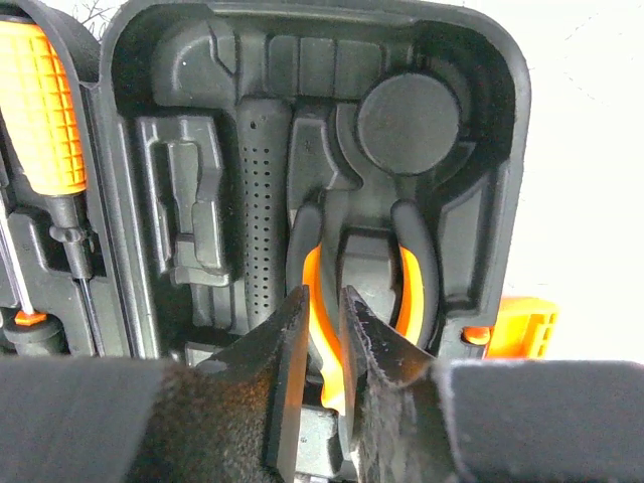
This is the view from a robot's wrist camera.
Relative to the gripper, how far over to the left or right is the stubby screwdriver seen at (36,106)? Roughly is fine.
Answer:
Left: 104mm.
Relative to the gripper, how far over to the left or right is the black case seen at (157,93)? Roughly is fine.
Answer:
Left: 64mm.
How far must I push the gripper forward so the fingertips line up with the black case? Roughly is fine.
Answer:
60mm.
